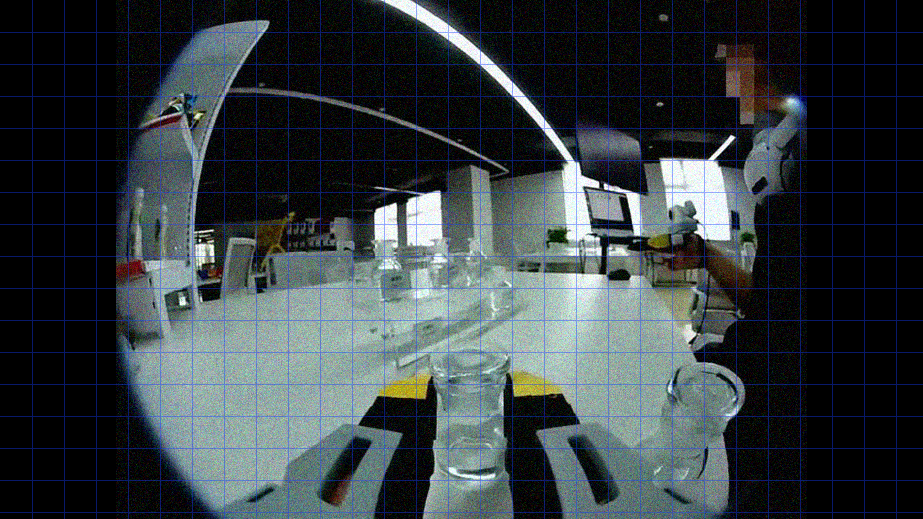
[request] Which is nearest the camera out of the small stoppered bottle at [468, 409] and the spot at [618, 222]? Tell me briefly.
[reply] Going with the small stoppered bottle at [468, 409].
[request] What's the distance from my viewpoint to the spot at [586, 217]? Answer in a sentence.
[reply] It's about 458.3 cm away.
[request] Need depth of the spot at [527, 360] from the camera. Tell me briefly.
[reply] Looks like 25.7 cm.
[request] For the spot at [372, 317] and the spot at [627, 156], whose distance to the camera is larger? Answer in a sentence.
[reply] The more distant is the spot at [627, 156].
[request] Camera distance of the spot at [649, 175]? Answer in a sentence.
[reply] It's about 356.0 cm away.
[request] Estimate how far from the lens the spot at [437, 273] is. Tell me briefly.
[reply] About 37.6 cm from the camera.
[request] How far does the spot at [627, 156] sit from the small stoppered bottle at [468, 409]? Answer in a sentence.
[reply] It comes to 140.7 cm.
